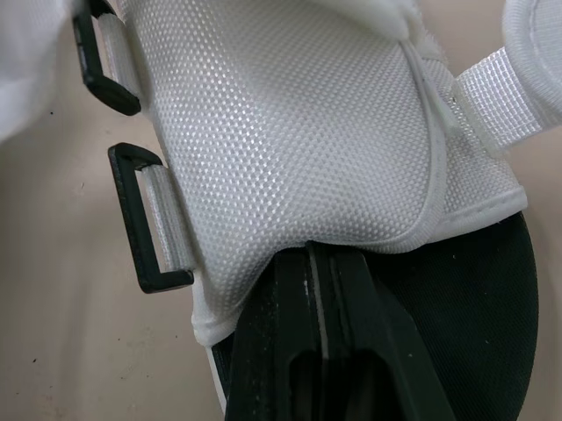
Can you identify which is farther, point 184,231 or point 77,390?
point 77,390

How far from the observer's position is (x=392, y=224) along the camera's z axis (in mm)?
77

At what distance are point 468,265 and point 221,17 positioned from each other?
0.098 m

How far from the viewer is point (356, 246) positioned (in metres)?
0.077

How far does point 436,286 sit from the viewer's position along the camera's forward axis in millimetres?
99

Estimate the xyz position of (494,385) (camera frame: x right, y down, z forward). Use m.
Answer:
(0.056, 0.046, 0.089)

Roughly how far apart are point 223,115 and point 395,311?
2.20 inches

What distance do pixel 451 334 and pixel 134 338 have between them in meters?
0.101

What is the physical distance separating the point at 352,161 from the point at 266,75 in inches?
1.12

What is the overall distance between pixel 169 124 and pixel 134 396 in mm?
87

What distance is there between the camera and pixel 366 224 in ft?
0.245

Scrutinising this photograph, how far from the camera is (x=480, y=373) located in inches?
3.58

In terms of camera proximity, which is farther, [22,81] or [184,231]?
[22,81]

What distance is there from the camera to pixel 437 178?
90mm

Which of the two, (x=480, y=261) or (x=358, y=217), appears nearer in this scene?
(x=358, y=217)

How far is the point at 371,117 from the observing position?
8.7 centimetres

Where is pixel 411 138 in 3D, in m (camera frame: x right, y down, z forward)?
(0.034, -0.019, 0.091)

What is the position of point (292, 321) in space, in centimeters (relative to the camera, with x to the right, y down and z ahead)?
(0.2, 1.9, 6.0)

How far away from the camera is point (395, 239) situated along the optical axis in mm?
80

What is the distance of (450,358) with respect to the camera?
0.299 feet

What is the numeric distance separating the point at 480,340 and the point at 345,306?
6.1 centimetres
